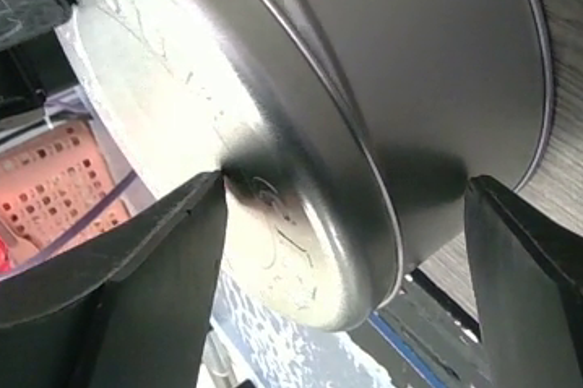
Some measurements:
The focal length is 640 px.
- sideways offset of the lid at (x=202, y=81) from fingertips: left by 3 cm
